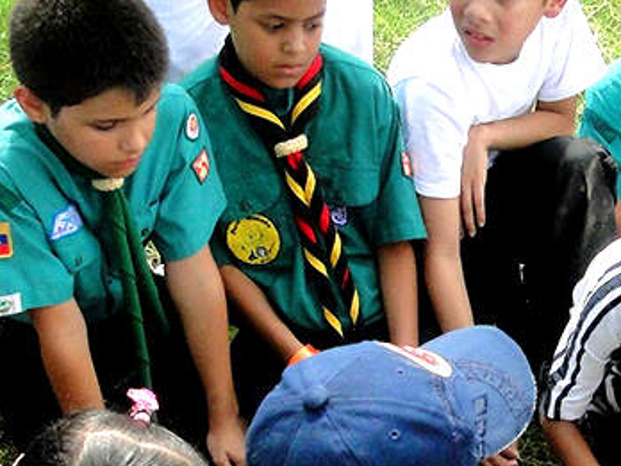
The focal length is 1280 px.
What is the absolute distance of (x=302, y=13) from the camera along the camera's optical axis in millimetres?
3038

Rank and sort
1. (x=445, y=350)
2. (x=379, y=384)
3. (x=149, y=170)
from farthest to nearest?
1. (x=149, y=170)
2. (x=445, y=350)
3. (x=379, y=384)

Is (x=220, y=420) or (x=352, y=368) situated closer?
(x=352, y=368)

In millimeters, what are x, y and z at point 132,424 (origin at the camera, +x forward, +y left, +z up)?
(2412, 331, -358)

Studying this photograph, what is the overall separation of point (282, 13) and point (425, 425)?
1.65 m

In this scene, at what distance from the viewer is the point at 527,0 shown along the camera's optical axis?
348 centimetres

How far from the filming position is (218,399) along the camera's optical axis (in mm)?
3170

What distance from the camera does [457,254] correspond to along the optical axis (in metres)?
3.41

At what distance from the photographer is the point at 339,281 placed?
329cm

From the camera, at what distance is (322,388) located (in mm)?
1585

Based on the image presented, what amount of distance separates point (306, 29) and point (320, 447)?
5.53ft

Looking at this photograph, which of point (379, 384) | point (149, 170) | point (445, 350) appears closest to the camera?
point (379, 384)

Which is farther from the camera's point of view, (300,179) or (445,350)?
(300,179)

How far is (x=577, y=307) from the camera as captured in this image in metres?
3.00

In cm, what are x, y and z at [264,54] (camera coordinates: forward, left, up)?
(308, 11, 42)

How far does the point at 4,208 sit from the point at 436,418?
4.95ft

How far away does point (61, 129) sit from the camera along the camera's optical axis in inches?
111

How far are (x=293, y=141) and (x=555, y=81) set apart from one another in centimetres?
92

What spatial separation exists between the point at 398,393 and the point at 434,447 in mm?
81

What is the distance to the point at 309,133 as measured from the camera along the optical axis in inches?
128

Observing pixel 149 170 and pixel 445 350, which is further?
pixel 149 170

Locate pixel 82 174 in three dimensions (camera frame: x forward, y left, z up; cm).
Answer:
(292, 50, 13)

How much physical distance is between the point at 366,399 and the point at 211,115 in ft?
5.80
